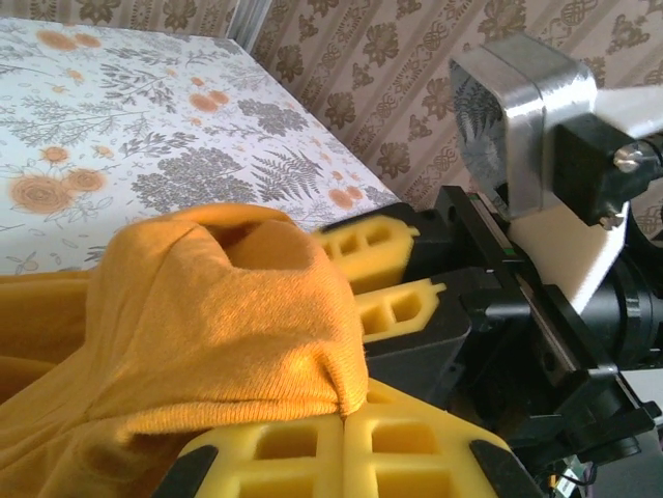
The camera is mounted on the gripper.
Input: How far does the spot at (559, 74) lie from the point of view of this shot? In inches, please. Tell me briefly.
Output: Roughly 3.8 inches from the viewpoint.
Input: Is the spot at (283, 125) out past 40 inches from the camera? Answer yes or no.
Output: no
Input: From this vantage point, how far off is the spot at (456, 292)? In inches, please. Tell me briefly.
Output: Maybe 5.1 inches.
Input: does the spot at (178, 155) sit closer to the lens than the spot at (276, 89) does
Answer yes or no.
Output: yes
Input: how far between the spot at (178, 155) and the spot at (637, 75)
In inches, please. Tell me briefly.
Output: I get 23.4 inches.
Input: distance from camera to the spot at (637, 75)? In inches, please. Tell me briefly.
Output: About 20.6 inches from the camera.
Input: The spot at (559, 74) is how far from the spot at (276, 89)? In inches, please. Tell me briefly.
Output: Best guess: 27.1 inches.
Input: Determine whether the spot at (102, 67) is located at a distance greater than 11 inches from the camera. Answer yes or no.
Output: yes
